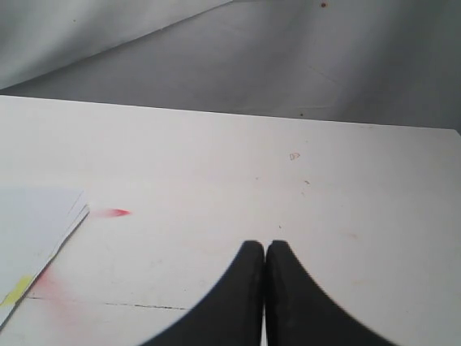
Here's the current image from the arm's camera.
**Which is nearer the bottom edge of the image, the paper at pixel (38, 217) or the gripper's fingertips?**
The gripper's fingertips.

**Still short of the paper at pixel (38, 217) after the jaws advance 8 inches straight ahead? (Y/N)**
Y.

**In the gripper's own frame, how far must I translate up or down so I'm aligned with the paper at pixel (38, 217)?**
4.2 inches down.

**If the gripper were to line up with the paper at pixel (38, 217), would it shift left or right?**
Left.

